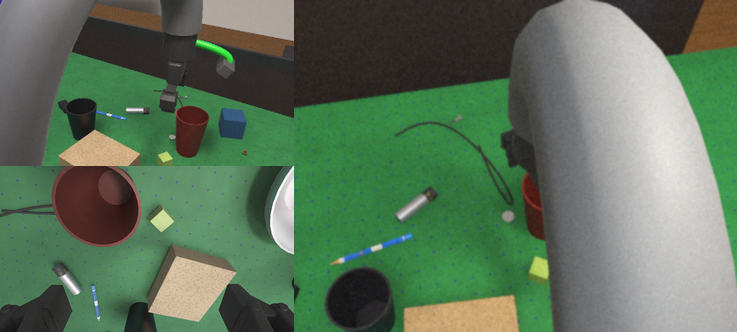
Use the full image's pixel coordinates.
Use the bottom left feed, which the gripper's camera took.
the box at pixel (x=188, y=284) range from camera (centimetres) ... 29
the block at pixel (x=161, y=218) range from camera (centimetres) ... 24
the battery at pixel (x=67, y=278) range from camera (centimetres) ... 30
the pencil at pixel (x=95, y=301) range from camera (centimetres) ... 35
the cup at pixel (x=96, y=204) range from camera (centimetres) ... 22
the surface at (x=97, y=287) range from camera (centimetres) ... 34
